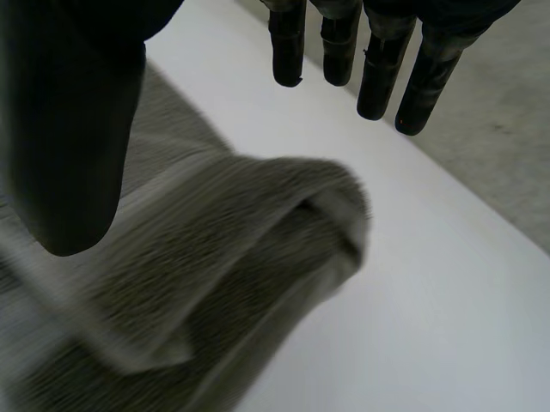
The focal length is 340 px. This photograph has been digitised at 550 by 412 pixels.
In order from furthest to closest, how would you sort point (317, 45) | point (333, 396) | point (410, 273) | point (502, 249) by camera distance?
1. point (317, 45)
2. point (502, 249)
3. point (410, 273)
4. point (333, 396)

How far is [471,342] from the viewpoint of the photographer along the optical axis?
1.222ft

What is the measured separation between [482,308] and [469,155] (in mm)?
298

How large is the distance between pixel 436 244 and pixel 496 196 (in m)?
0.255

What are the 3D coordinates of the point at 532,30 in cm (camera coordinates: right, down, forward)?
(38.7, -25.7, 49.9)

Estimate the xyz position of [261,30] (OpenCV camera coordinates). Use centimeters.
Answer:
(-2.0, -34.1, 66.4)

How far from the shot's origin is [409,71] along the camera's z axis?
1.953ft

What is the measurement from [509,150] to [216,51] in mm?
506

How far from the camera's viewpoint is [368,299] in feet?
1.113

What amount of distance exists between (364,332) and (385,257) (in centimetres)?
9.4

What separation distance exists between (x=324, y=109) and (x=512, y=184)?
35.3 cm

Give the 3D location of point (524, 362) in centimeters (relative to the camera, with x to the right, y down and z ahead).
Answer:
(29.4, 18.6, 39.0)

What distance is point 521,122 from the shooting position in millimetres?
543

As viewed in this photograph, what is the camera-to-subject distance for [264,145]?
42.5 cm

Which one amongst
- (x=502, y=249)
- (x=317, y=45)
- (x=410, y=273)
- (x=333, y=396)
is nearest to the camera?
(x=333, y=396)

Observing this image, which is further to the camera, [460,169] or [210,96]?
[460,169]

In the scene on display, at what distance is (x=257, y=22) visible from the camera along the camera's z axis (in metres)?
0.686

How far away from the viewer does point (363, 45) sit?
2.044ft

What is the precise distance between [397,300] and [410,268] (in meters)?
0.052

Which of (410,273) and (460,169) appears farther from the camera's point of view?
(460,169)

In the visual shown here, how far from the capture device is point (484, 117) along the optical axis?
1.859 feet

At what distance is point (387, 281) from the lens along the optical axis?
363mm
